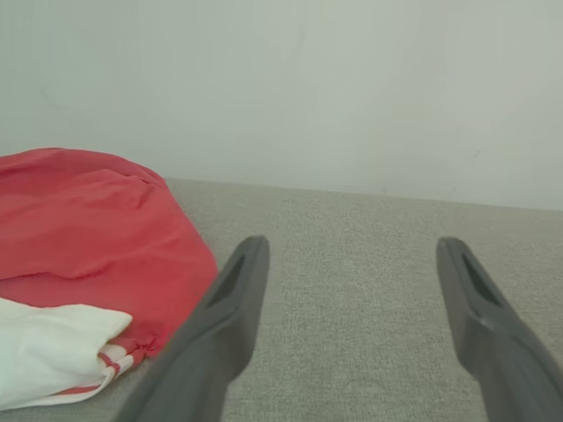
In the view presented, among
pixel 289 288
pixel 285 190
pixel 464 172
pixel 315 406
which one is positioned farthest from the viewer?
pixel 464 172

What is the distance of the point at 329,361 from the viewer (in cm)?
22.8

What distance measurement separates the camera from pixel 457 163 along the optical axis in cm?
60.3

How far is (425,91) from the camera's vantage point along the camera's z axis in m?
0.561

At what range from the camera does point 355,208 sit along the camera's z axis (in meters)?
0.404

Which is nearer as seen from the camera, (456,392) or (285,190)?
(456,392)

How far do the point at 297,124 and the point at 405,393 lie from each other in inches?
17.31

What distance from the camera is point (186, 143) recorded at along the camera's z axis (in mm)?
610

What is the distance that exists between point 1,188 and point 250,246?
327 mm

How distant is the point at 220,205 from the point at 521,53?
1.474 ft

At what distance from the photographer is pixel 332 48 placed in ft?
1.792

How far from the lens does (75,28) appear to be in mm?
554

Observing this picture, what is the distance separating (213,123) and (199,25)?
0.120 meters

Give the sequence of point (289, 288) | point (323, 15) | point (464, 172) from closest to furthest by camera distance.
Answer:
point (289, 288), point (323, 15), point (464, 172)

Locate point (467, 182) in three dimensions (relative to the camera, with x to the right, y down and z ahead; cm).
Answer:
(28.4, -4.5, 61.4)

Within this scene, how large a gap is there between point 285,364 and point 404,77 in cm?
45.2

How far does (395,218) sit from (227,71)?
0.313 m

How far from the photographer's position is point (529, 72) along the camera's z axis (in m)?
0.543

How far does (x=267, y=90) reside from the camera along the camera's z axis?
22.58 inches

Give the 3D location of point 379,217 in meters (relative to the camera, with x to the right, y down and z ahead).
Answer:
(0.092, 0.006, 0.386)

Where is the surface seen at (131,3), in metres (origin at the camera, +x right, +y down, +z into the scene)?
(-0.176, -0.248, 0.539)

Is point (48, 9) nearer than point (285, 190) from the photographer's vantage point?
No

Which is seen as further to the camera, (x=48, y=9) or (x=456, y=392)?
(x=48, y=9)
